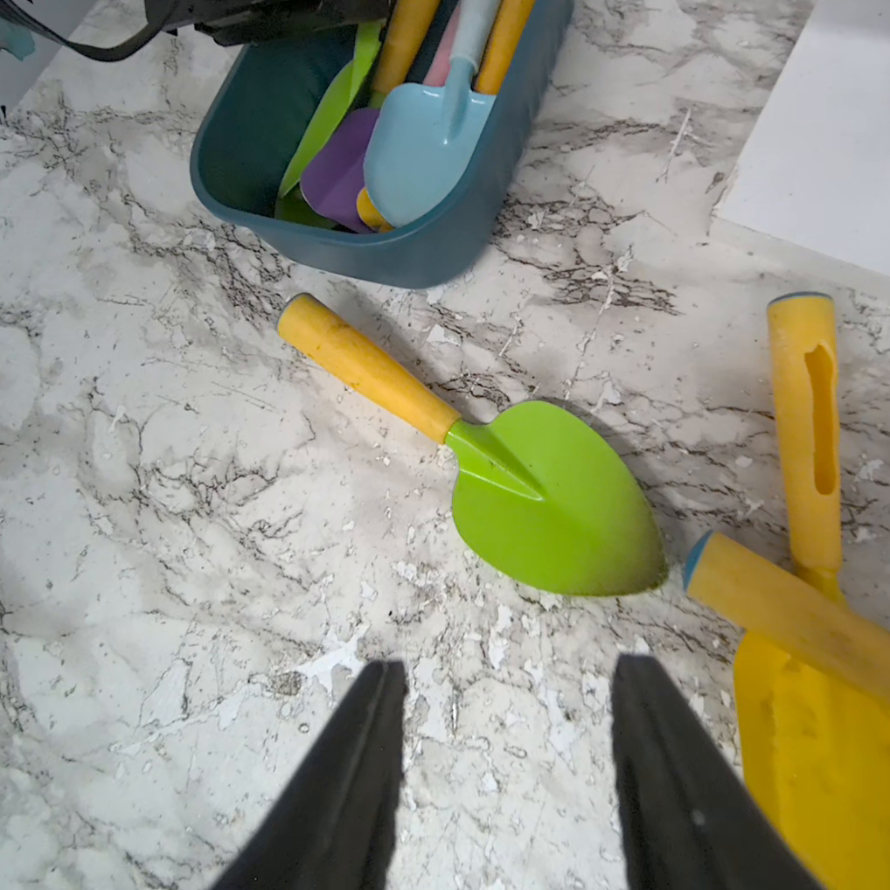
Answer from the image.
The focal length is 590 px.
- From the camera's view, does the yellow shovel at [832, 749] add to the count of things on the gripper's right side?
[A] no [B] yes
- B
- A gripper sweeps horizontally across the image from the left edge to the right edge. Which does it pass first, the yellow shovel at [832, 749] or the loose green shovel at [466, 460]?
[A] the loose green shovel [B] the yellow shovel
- A
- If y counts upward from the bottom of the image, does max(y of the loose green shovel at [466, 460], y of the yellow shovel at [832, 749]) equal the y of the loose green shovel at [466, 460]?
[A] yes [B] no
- A
